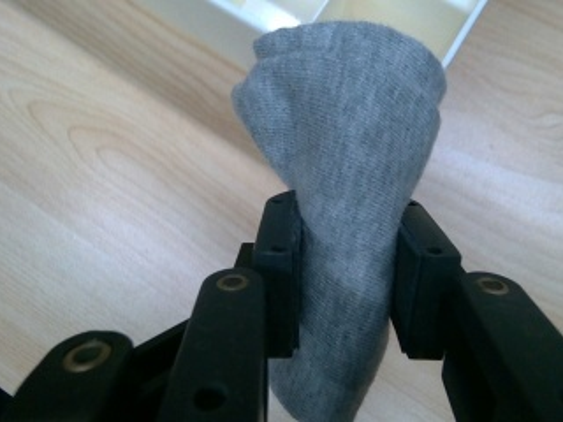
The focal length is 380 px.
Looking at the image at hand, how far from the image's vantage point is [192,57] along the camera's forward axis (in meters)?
0.22

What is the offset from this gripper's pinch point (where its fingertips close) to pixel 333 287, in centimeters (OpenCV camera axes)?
(-0.5, 1.1, -2.5)

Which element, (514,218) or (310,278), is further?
(514,218)

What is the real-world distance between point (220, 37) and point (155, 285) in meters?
0.14

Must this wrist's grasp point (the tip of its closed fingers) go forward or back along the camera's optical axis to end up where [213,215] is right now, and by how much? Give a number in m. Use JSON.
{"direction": "forward", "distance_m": 0.104}

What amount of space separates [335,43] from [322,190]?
3.2cm

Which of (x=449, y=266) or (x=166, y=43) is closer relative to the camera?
(x=449, y=266)

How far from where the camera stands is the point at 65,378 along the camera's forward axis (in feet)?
0.18

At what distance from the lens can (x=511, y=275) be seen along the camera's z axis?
7.63 inches

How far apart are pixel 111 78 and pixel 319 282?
7.90 inches

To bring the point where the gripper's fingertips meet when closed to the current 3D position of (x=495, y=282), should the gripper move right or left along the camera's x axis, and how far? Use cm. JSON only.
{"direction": "right", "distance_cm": 2.3}

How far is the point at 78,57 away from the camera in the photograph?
0.763 feet

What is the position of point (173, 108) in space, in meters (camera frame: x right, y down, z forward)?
(-0.061, -0.059, 0.223)

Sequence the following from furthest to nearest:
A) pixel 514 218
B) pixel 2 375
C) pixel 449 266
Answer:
pixel 2 375, pixel 514 218, pixel 449 266

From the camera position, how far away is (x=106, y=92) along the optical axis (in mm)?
229

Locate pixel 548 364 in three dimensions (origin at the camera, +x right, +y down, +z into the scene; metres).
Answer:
(0.036, 0.021, 0.049)

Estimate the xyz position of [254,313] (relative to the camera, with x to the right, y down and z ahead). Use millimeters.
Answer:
(-4, 17, 63)

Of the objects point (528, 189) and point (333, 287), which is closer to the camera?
point (333, 287)

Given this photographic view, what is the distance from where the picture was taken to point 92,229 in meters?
0.22

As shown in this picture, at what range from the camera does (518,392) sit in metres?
0.05

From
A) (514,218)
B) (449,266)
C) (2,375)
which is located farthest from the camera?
(2,375)

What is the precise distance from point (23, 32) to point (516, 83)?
0.29 metres

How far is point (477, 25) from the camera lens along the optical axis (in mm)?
209

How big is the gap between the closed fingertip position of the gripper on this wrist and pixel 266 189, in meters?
0.11

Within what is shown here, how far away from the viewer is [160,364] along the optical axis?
67mm

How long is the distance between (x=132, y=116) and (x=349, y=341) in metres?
0.19

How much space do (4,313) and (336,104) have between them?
23.3cm
